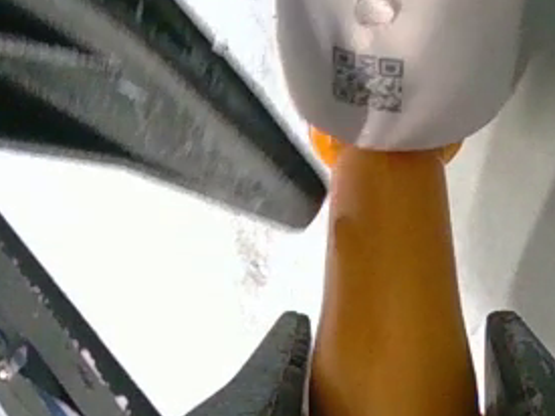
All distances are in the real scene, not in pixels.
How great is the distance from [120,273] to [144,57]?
216 mm

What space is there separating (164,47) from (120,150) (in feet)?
0.09

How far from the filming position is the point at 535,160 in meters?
0.15

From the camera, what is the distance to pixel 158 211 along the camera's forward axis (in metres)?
0.28

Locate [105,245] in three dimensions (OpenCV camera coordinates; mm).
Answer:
(-59, 13, 320)

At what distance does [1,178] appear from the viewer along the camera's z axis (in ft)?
1.28

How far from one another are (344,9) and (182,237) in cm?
16.2

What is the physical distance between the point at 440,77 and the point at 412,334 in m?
0.04

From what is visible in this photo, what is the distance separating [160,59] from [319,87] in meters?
0.03

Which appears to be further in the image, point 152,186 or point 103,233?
point 103,233

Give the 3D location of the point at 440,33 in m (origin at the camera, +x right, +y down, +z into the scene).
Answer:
(0.022, -0.023, 0.114)

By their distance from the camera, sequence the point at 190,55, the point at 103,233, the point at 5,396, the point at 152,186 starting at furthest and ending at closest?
the point at 5,396 → the point at 103,233 → the point at 152,186 → the point at 190,55

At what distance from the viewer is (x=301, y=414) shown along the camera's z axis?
0.11 m

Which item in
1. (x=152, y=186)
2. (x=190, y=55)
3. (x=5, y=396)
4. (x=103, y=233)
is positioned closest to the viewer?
(x=190, y=55)

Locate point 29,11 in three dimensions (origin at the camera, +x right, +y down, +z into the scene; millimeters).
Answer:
(-29, -23, 108)

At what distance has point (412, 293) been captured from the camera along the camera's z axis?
116mm

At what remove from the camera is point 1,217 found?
416 mm

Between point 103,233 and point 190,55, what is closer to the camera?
point 190,55

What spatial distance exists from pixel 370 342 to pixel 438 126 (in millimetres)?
34

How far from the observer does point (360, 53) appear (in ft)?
0.39

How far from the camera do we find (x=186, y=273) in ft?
0.90

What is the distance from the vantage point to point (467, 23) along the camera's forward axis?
11.4 centimetres
